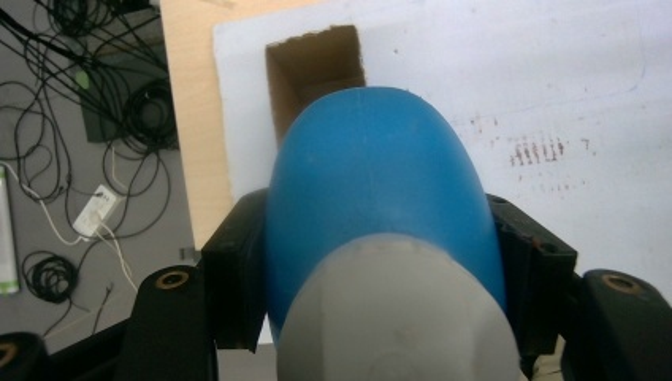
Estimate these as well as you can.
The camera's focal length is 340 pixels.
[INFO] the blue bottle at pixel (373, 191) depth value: 77mm
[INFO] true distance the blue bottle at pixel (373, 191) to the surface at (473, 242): 26mm
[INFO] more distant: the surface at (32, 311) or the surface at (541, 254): The surface at (32, 311)
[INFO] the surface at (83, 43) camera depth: 1371mm
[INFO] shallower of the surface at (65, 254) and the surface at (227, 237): The surface at (227, 237)
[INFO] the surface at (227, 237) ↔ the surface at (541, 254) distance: 69mm
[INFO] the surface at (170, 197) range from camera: 1377mm
